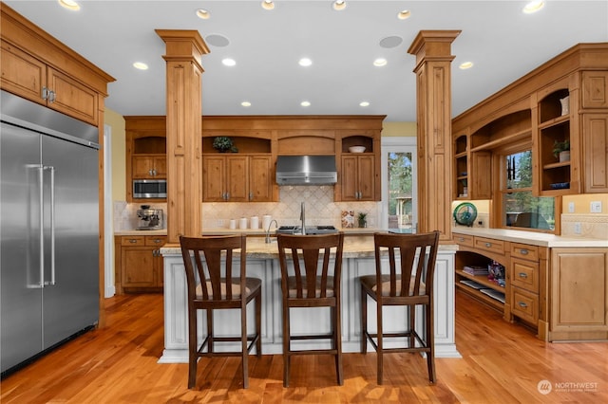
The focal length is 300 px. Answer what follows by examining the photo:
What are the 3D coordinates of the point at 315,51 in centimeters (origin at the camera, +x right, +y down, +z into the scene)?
(11, -140, 283)

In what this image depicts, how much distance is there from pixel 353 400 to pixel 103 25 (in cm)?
336

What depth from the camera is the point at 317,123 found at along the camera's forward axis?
500cm

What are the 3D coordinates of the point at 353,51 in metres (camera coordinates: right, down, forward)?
(0.47, -1.41, 2.83)

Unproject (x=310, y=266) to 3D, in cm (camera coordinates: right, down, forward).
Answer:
(4, 44, 206)

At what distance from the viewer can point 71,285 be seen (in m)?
2.81

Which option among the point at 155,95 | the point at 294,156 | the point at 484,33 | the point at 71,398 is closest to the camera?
the point at 71,398

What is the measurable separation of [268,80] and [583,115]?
3152 mm

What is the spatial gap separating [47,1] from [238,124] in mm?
2922

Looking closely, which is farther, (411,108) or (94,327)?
(411,108)

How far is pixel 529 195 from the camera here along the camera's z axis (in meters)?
3.97

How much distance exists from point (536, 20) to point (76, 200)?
4.25 metres

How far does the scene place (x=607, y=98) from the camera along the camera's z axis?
9.28 ft

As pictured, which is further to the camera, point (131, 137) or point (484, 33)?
point (131, 137)

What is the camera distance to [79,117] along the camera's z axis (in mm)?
2969

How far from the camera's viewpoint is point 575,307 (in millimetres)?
2768

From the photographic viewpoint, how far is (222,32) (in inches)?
99.4

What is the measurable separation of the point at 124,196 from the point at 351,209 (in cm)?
371

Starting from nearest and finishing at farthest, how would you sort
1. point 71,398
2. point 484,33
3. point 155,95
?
1. point 71,398
2. point 484,33
3. point 155,95

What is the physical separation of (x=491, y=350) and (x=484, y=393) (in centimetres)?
73

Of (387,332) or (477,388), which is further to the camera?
(387,332)

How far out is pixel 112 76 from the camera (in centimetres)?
330

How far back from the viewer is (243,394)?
2.07 meters
